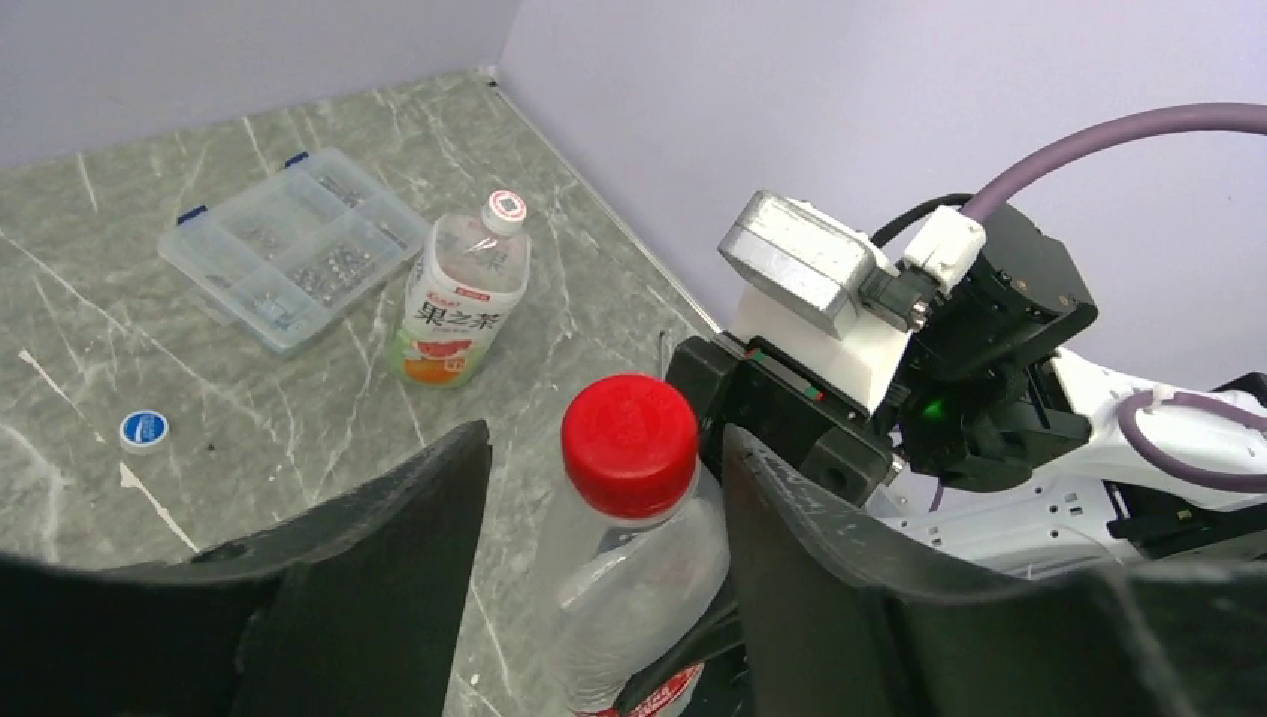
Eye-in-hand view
1. With a horizontal ruler's zero at the left edge of the photo, which has the smaller reading, the white cap seen at column 142, row 429 or the red cap seen at column 631, row 433?
the white cap
2. If the red cap seen at column 631, row 433 and the white cap seen at column 142, row 429 were packed into a tray keeping their left-to-right order from the photo, which end would the red cap seen at column 631, row 433 go in, right or left?
right
3. By the rule that equal-sized things look smaller with distance, which of two equal-sized objects at these positions would seem largest, the white cap seen at column 142, row 429 or the red cap seen at column 631, row 433?
the red cap
